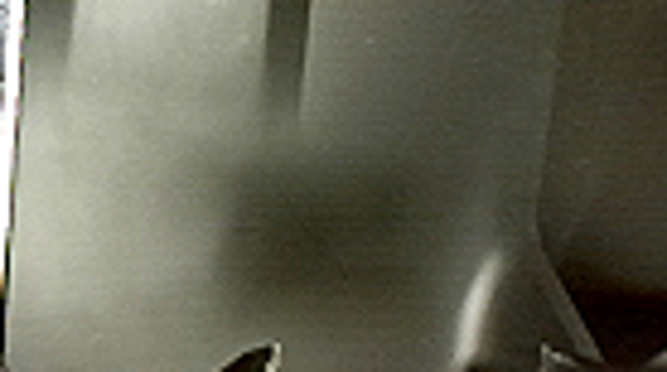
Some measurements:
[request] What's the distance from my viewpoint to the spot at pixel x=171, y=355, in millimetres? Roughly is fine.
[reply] About 167 millimeters.
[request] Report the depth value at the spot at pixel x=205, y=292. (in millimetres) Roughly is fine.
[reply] About 170 millimeters.
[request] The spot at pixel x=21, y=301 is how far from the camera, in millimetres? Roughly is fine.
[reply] About 152 millimeters.
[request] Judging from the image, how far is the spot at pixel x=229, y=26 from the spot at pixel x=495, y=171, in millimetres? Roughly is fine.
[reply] About 132 millimeters.
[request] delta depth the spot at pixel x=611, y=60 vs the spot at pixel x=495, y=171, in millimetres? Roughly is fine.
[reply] About 61 millimeters.
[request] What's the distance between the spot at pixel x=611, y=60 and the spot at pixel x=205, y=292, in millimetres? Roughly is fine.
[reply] About 266 millimeters.
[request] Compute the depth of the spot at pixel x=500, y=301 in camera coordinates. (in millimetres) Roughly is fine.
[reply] About 195 millimeters.
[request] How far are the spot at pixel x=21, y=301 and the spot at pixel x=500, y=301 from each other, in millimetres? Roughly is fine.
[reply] About 192 millimeters.
